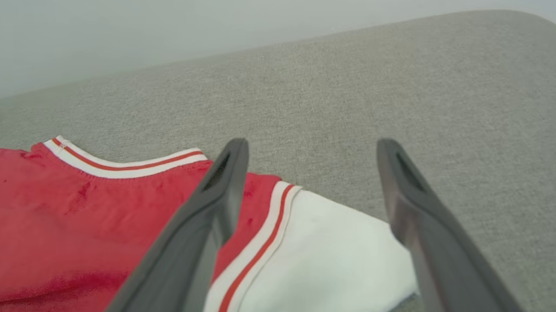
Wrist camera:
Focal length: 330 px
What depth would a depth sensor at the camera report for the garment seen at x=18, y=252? 0.215 m
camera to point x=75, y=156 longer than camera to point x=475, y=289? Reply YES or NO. YES
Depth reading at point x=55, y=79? 0.595 m
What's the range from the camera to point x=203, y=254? 0.073 m
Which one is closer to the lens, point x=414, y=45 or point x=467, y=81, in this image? Point x=467, y=81
